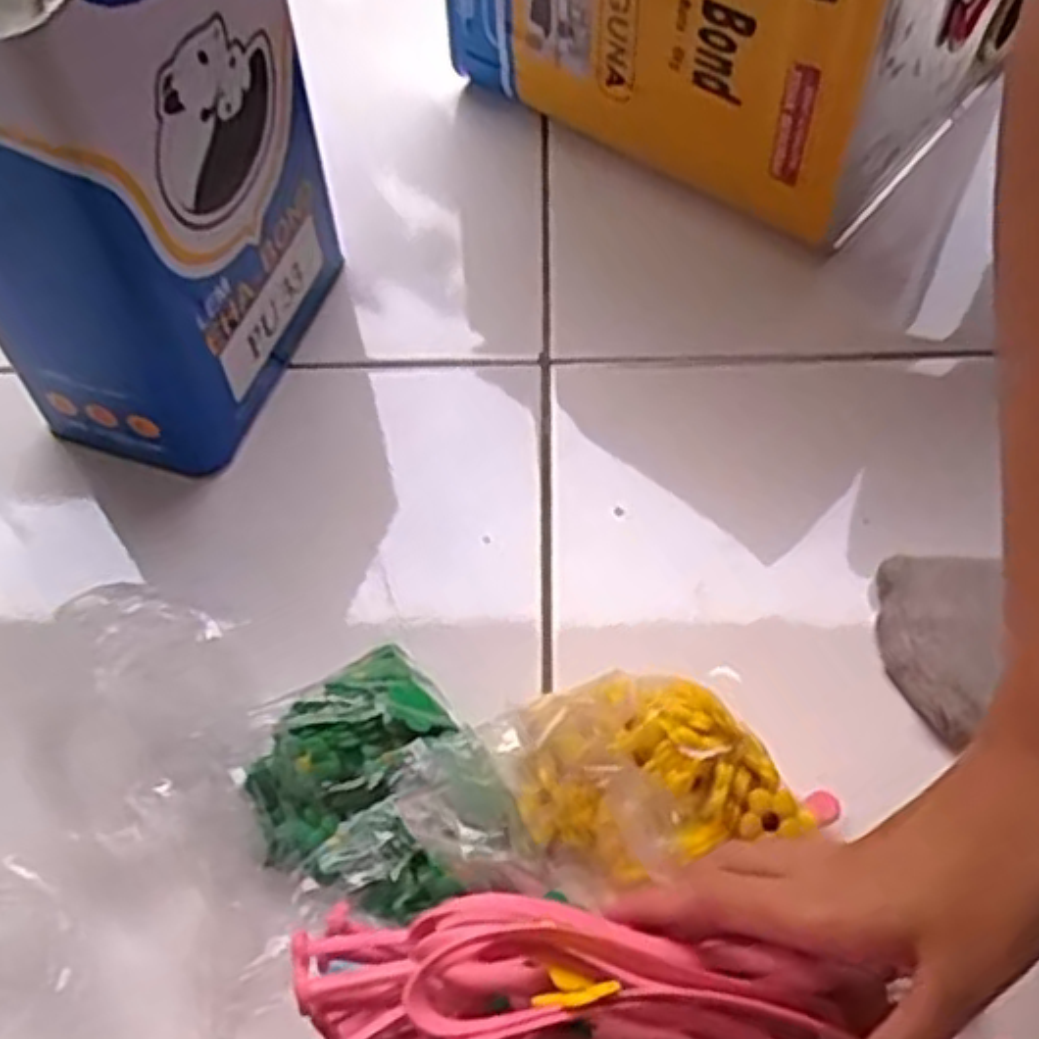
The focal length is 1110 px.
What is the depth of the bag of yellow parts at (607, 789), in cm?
41.9
